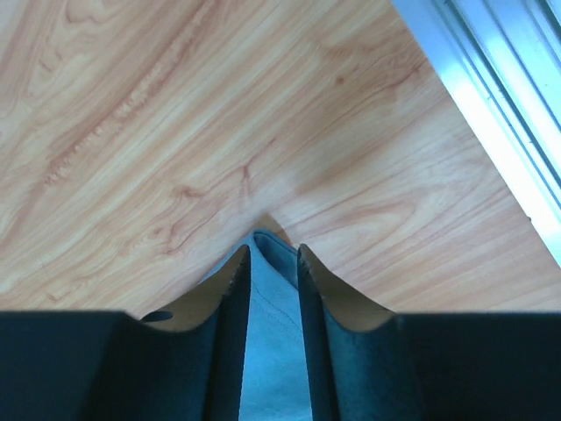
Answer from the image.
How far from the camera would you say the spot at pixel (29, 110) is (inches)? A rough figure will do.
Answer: 8 in
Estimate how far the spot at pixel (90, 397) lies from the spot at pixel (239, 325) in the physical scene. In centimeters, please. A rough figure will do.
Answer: 8 cm
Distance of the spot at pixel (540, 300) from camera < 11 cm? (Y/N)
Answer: N
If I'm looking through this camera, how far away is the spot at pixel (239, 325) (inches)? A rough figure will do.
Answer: 4 in
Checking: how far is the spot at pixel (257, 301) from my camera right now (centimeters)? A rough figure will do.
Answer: 20 cm
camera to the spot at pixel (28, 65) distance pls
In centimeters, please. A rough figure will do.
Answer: 20 cm
